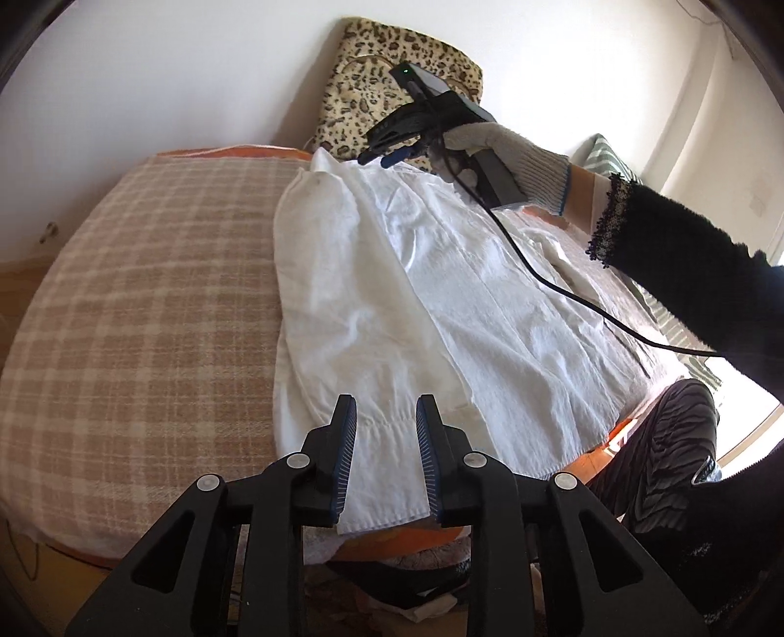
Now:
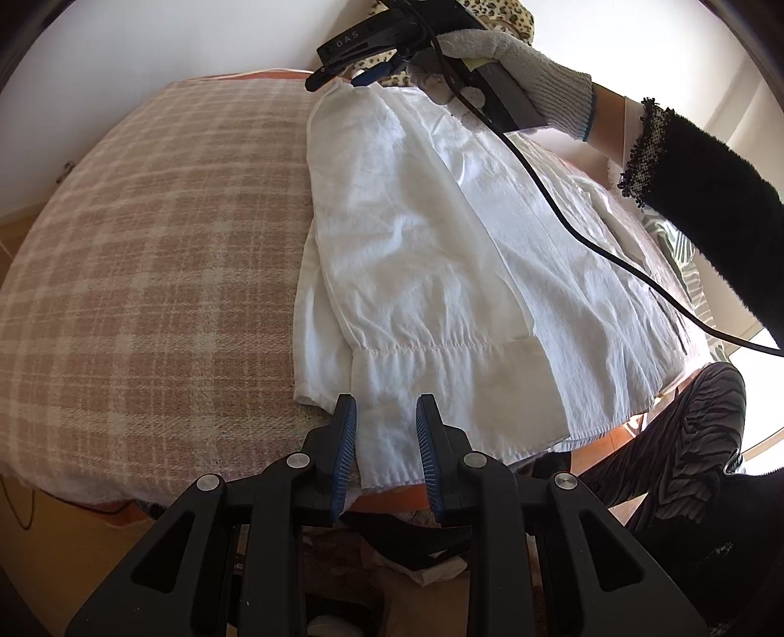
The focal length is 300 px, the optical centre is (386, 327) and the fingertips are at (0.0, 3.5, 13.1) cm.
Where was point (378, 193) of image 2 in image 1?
[336, 289]
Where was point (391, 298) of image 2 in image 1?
[349, 386]
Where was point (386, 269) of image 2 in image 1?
[345, 361]
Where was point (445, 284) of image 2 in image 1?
[393, 370]
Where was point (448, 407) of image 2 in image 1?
[400, 470]
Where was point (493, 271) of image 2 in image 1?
[437, 350]
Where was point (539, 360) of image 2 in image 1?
[478, 424]
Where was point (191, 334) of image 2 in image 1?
[194, 423]
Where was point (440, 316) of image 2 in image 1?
[390, 397]
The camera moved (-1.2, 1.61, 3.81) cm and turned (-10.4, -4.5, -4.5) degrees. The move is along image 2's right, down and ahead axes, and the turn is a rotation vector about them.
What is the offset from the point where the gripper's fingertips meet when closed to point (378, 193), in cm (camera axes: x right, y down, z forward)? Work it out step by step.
Match in image 1: (336, 289)
Lens distortion: too large to triangulate
Depth ≈ 18.6 cm
Right of the camera ≈ -0.6 cm
Down from the camera ≈ -9.0 cm
Offset = (right, down, depth) − fingertips = (-0.6, -9.0, 18.6) − (0.0, 3.5, 13.1) = (-0.6, -12.5, 5.5) cm
Between the fingers? no
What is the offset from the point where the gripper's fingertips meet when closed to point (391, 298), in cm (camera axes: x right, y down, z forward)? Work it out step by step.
Match in image 1: (349, 386)
Lens distortion: small
With the camera's turn undone = (349, 386) rotated by (10.4, 4.5, 4.5) degrees = (371, 329)
Parallax in y = 329 − 298 = 31 px
Pixels from centre = 329 − 327 = 2 px
Depth = (focal length × move down − pixels from centre × move ahead) ÷ parallax = (300 × 1.61 − 2 × 3.81) ÷ 31 = (483 − 7.62) ÷ 31 = 475.38 ÷ 31 = 15.3 cm
Right of the camera = (x − centre x) × depth ÷ focal length = (391 − 386) × 15.3 ÷ 300 = 0.3 cm
Down from the camera = (y − centre y) × depth ÷ focal length = (298 − 327) × 15.3 ÷ 300 = -1.5 cm
Offset = (right, down, depth) − fingertips = (0.3, -1.5, 15.3) − (0.0, 3.5, 13.1) = (0.3, -5.0, 2.2) cm
Between the fingers? no
